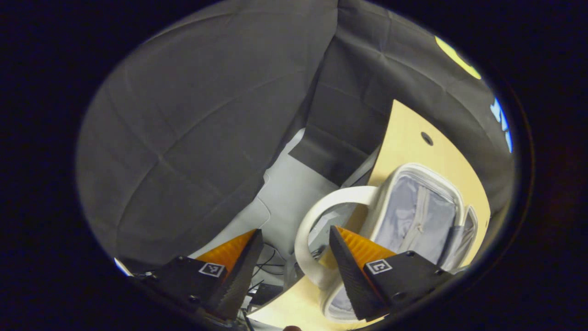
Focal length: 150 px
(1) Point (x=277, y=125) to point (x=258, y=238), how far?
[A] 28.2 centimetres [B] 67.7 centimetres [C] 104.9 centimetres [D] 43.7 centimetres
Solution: [B] 67.7 centimetres
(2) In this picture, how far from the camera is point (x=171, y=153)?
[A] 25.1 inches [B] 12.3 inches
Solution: [B] 12.3 inches
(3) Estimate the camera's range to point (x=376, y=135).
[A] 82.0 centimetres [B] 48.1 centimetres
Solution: [A] 82.0 centimetres
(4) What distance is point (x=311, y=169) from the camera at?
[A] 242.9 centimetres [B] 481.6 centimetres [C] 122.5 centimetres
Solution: [C] 122.5 centimetres
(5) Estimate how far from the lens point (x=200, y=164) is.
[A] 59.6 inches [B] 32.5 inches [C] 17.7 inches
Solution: [C] 17.7 inches
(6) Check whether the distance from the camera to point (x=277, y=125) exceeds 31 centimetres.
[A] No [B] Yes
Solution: [B] Yes
